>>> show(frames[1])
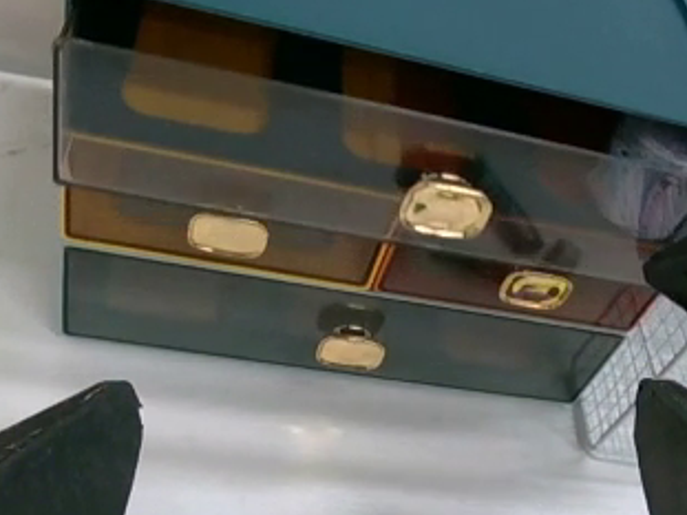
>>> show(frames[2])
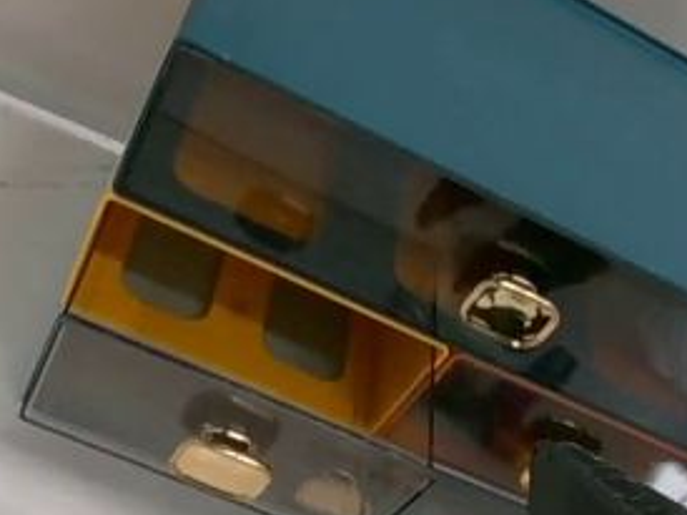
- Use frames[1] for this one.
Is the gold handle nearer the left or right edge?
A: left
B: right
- B
